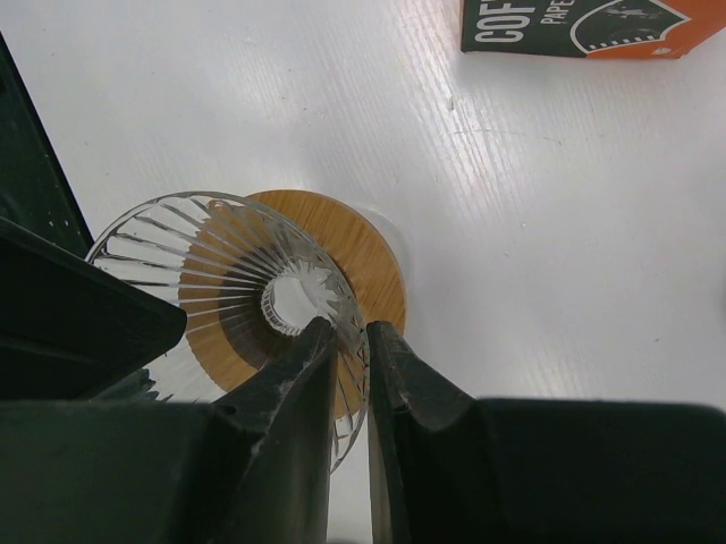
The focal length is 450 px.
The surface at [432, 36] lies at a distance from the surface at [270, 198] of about 18.8 cm.
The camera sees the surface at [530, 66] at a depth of 28.3 cm.
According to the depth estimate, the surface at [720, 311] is 28.8 cm from the camera.
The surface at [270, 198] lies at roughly 17.8 cm from the camera.
